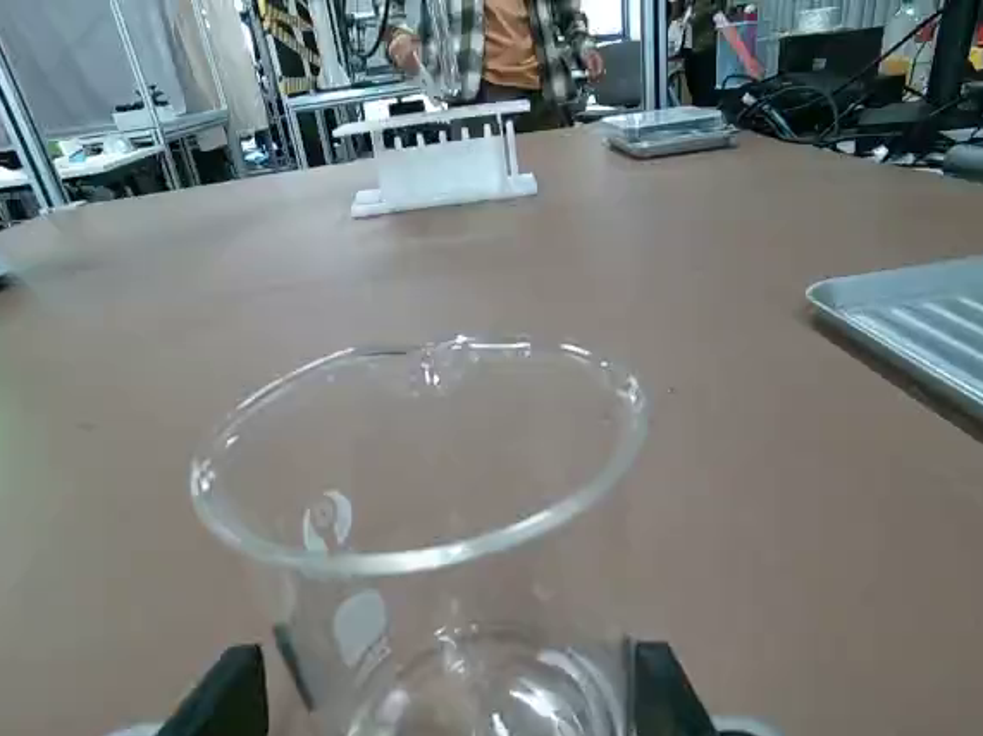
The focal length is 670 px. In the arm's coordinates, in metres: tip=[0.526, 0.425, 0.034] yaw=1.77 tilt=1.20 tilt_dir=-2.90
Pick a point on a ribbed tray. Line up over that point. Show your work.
Ribbed tray: pixel (958, 322)
Going straight down, the gripper lands at: (469, 720)
Offset right in the image ~ 0.247 m
Offset up in the image ~ 0.210 m
Image right, in the arm's axes = (cos(yaw), sin(yaw)) = (cos(1.77), sin(1.77)) = (-0.198, 0.980)
Image up, in the arm's axes = (-sin(yaw), cos(yaw)) = (-0.980, -0.198)
Move = offset right * image right + offset up * image up = 0.247 * (-0.198, 0.980) + 0.210 * (-0.980, -0.198) = (-0.255, 0.200) m
New position = tip + move = (0.526, 0.425) + (-0.255, 0.200) = (0.271, 0.625) m
Length of the move = sqrt((-0.255)**2 + 0.200**2) = 0.324 m
Already lined up (within 0.02 m)? 0.324 >= 0.02, so no
